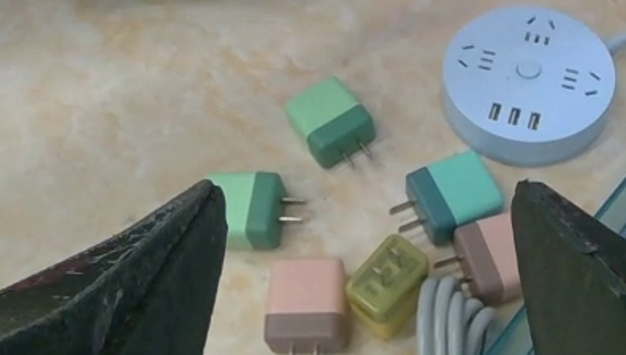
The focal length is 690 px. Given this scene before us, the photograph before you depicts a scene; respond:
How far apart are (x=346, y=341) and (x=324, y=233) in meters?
0.068

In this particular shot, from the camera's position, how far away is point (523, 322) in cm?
29.1

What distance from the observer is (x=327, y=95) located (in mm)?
433

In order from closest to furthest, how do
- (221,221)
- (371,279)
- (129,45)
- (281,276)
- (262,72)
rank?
(221,221), (371,279), (281,276), (262,72), (129,45)

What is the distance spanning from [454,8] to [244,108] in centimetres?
16.8

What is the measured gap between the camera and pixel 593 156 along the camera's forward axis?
1.353 feet

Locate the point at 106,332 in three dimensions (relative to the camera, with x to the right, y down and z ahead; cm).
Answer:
(-2.5, 1.9, 9.1)

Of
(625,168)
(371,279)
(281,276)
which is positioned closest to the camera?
(371,279)

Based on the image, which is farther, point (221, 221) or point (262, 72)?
point (262, 72)

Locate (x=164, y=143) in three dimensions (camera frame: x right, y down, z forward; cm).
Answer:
(-9.7, -2.4, 46.6)

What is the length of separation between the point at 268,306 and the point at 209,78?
18.5cm

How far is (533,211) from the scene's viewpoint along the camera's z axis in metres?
0.128

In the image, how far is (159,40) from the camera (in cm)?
51.3

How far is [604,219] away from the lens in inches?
12.12

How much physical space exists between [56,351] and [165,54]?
44.7 cm

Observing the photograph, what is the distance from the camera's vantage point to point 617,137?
416 mm

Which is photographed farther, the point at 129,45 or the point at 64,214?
the point at 129,45

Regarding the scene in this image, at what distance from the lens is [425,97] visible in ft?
1.484

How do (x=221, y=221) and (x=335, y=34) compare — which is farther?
(x=335, y=34)

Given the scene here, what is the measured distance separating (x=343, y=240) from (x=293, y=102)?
0.304 ft

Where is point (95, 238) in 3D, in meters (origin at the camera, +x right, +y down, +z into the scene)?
(-0.130, 0.036, 0.440)

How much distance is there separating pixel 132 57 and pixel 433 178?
0.807 ft

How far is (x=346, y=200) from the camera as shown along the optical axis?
1.395 feet
